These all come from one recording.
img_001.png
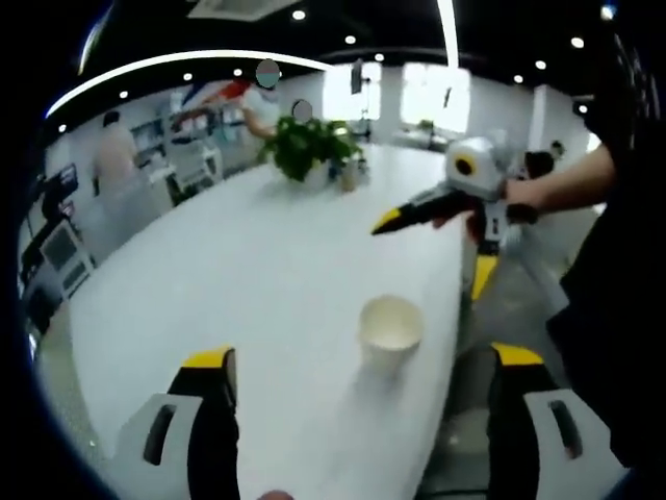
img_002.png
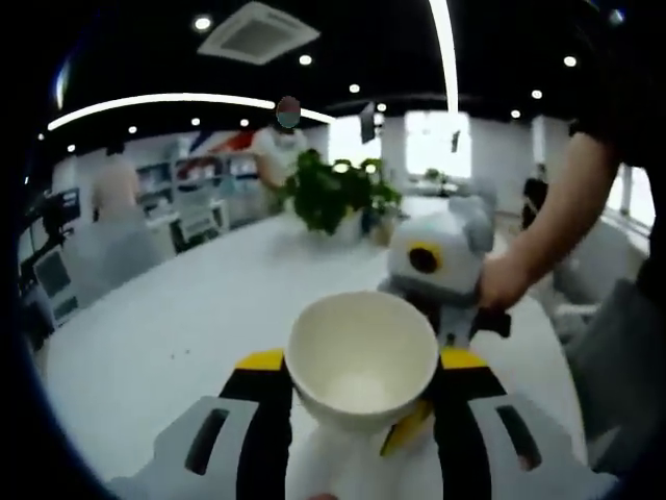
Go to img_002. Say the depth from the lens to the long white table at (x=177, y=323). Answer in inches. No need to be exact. 13 inches.
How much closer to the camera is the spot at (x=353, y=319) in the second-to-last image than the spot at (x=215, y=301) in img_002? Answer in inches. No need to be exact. 2 inches.
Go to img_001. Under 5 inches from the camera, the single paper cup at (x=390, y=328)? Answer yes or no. No.
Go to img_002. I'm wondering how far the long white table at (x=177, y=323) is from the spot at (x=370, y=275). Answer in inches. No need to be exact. 18 inches.
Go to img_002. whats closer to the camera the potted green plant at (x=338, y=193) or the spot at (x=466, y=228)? The spot at (x=466, y=228).
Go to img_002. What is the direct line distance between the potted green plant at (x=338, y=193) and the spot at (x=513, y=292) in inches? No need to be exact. 20 inches.
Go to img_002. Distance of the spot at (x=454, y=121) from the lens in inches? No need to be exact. 161 inches.
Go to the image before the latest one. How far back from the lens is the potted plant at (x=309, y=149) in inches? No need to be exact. 27 inches.
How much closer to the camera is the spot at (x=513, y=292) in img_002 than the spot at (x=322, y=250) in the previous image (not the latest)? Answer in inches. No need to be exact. 13 inches.
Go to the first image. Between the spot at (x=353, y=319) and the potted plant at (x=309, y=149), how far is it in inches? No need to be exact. 24 inches.
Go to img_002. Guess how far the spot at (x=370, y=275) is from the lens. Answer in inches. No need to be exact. 20 inches.
